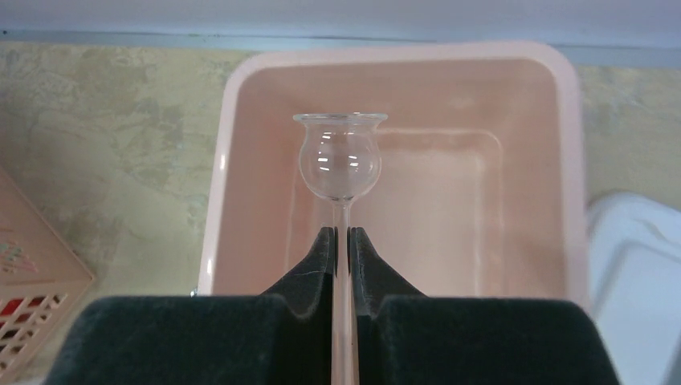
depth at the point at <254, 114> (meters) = 0.24
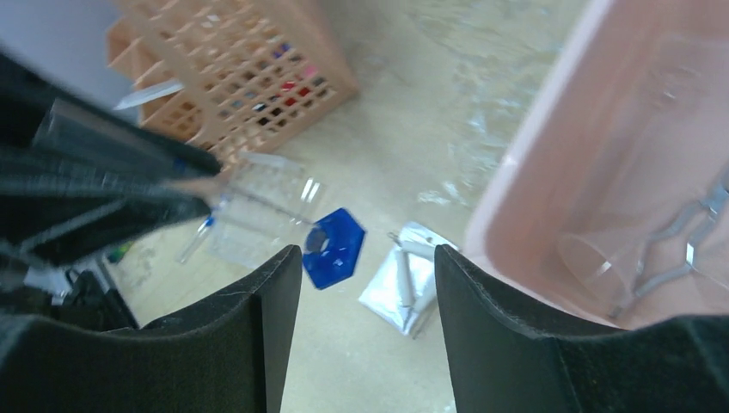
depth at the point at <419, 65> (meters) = 0.42
